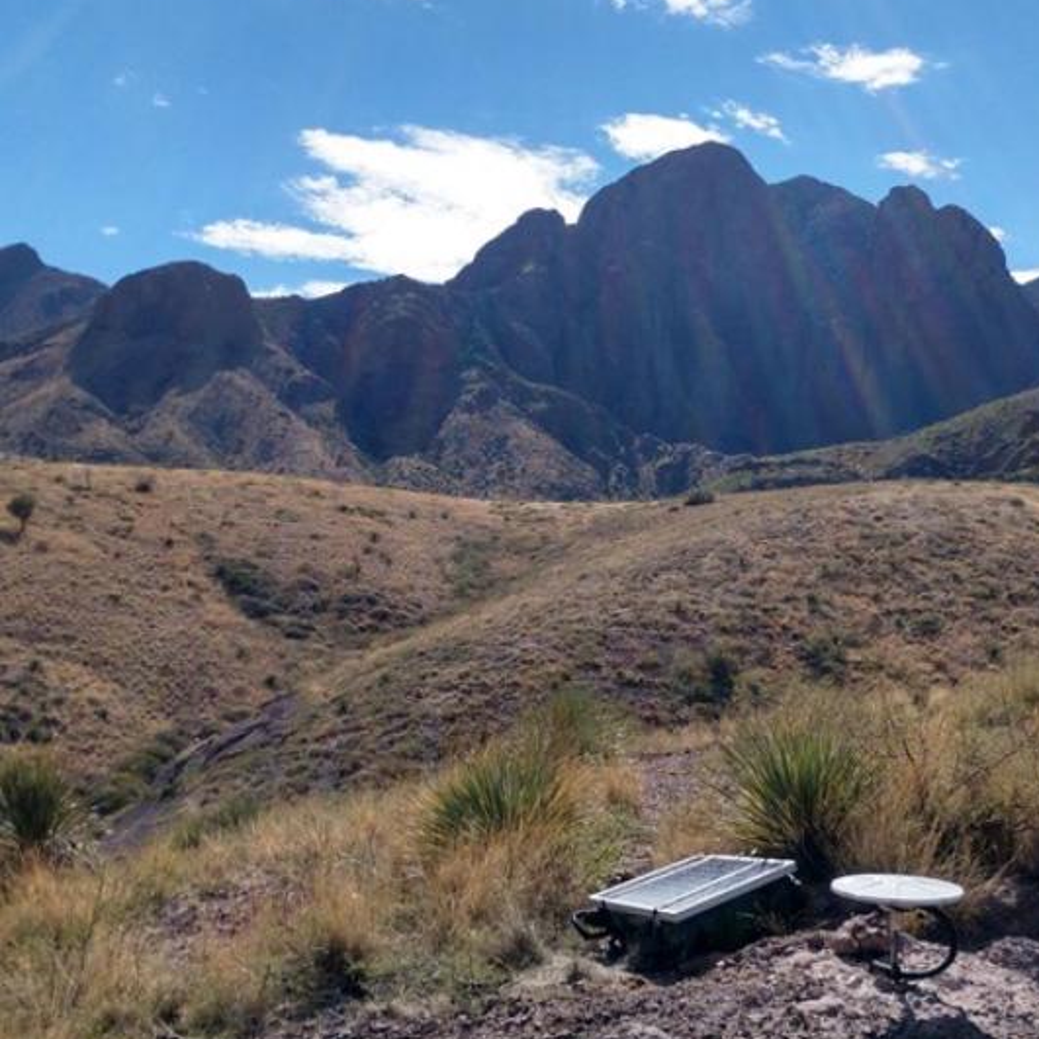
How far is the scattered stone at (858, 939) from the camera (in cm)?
639.1
